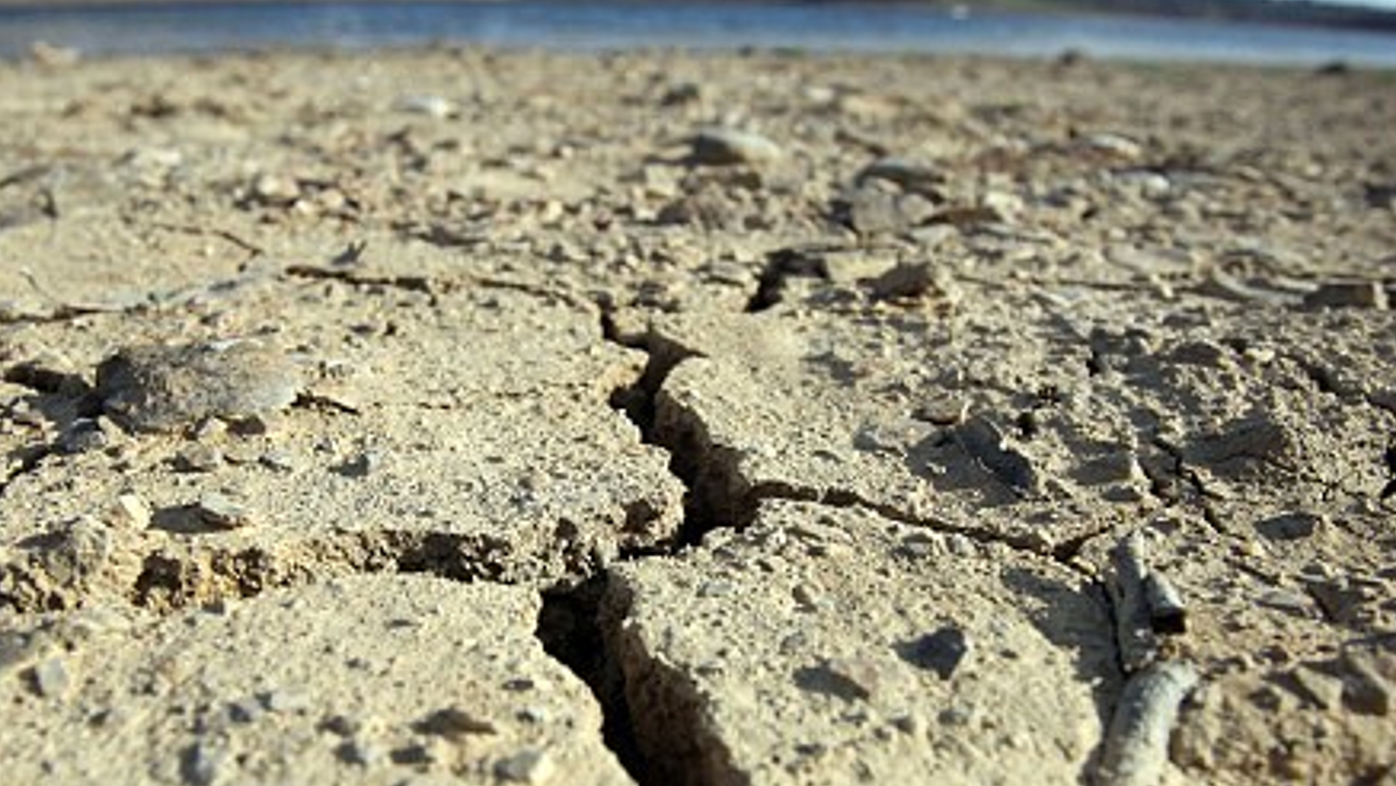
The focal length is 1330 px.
The camera sees the small rock fragment @ (196, 385) at a depth of 429 mm.
The longest measurement of the small rock fragment @ (196, 385) is around 65 mm.
